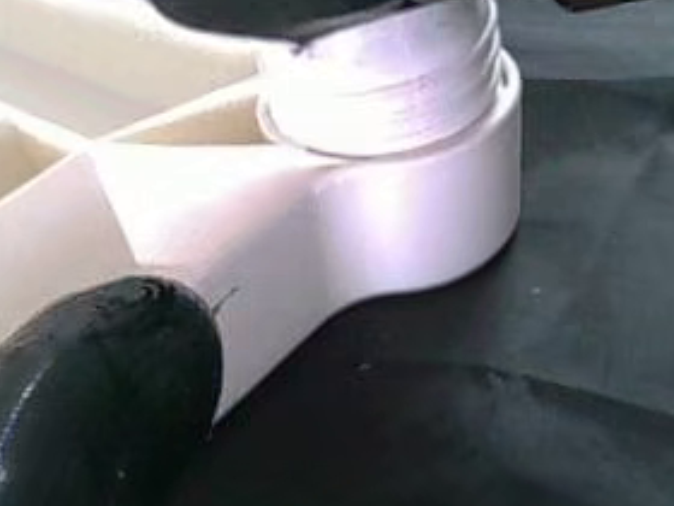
<question>does the spot at 355,107 sit further than 4 in away from the lens</question>
<answer>yep</answer>
<question>need distance the spot at 355,107 to the spot at 509,420</question>
<answer>~2.6 in</answer>
<question>Is the spot at 557,234 more in the foreground than the spot at 261,186?</question>
<answer>nope</answer>
<question>what is distance of the spot at 463,280 to the camera</question>
<answer>~8.5 in</answer>
<question>Can you tell how far the spot at 518,316 is from the camera?</question>
<answer>~8.1 in</answer>
<question>Give an estimate of the distance between the spot at 261,186 and the spot at 463,280.</question>
<answer>~2.1 in</answer>
